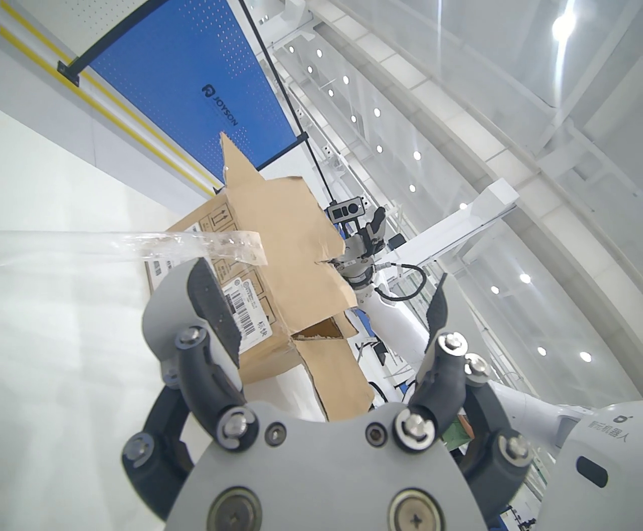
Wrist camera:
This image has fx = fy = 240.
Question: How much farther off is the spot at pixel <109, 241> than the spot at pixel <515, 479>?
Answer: 26.0 cm

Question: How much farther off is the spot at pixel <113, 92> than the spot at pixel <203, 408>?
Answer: 148.4 cm

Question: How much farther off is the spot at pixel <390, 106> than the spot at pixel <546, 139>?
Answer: 206.8 cm

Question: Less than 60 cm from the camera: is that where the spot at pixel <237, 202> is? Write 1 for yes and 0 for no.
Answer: 1

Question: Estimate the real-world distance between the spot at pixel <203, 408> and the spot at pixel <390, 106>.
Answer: 725.6 cm

